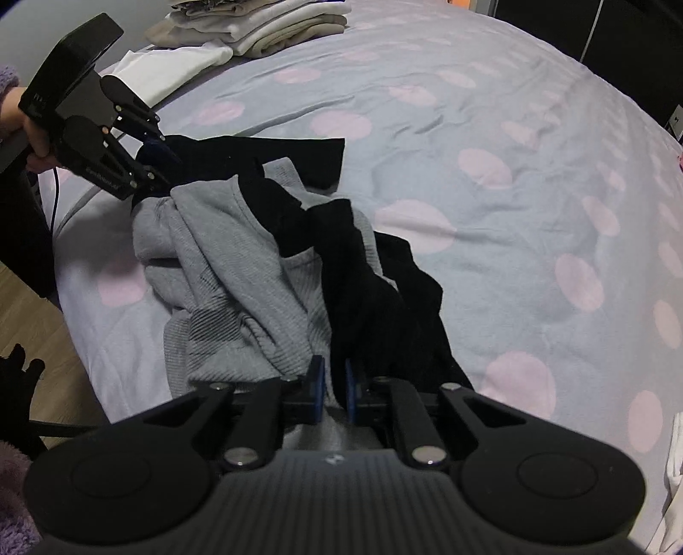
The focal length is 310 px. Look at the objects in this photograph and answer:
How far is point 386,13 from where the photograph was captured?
0.762 meters

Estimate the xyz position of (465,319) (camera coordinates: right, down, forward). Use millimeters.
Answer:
(109, 32, 252)

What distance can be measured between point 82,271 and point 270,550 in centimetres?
37.2

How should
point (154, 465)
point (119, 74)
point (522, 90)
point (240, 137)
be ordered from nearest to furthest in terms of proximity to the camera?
point (154, 465), point (240, 137), point (119, 74), point (522, 90)

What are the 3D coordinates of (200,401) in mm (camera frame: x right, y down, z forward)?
(-36, 32, 76)

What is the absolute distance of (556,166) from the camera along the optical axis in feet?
1.222

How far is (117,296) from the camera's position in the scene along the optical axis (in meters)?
0.260

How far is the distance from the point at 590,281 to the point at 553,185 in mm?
153

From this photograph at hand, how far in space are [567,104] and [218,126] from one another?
2.499ft

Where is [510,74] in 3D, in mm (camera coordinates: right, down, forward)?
(414, -493, 552)

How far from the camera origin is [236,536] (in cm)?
3.3

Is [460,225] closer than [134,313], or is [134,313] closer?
[134,313]

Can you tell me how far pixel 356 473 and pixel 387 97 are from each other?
19.45 inches

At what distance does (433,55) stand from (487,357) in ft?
2.148

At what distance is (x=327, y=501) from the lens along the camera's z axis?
0.139 ft

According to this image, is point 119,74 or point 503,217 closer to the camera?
point 503,217

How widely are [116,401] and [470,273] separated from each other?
1.120ft

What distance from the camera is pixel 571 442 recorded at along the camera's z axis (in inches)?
1.87

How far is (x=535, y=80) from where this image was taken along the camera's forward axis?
1.848 ft

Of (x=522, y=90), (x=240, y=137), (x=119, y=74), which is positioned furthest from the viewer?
(x=522, y=90)

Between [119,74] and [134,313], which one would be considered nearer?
[134,313]

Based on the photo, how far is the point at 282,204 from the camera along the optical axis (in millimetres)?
204

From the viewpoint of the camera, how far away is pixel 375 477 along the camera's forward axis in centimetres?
4.8
